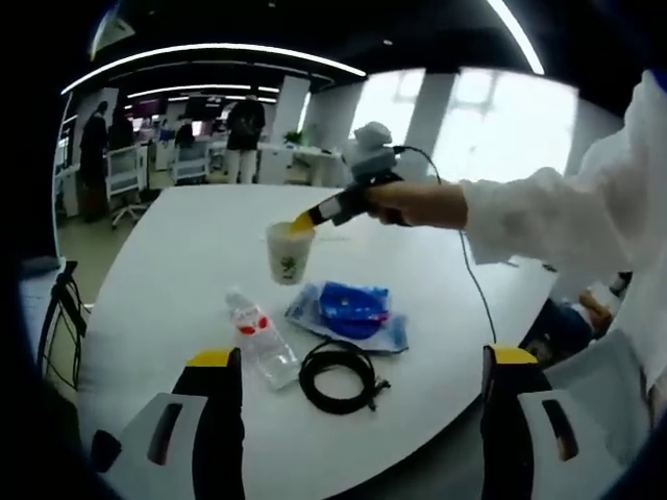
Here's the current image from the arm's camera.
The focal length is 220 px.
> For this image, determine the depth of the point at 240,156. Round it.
2.3 meters
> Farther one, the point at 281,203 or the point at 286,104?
the point at 286,104
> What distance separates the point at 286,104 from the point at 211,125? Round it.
2.8 meters
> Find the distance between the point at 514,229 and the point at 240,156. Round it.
2.9 meters
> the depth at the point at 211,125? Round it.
2.3 meters
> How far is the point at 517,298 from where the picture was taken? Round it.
0.7 meters
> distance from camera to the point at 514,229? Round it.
0.2 meters
